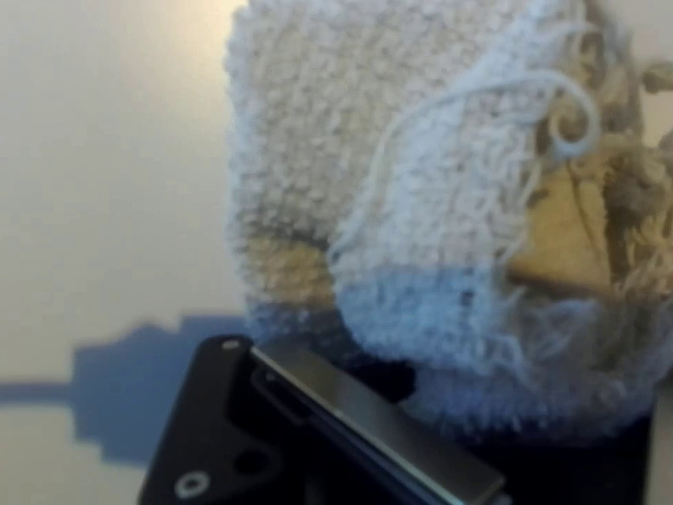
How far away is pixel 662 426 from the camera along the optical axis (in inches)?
3.12

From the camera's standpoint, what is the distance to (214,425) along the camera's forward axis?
87 mm

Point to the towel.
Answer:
(412,182)

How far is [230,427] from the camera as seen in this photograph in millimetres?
86

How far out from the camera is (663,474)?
0.230 ft
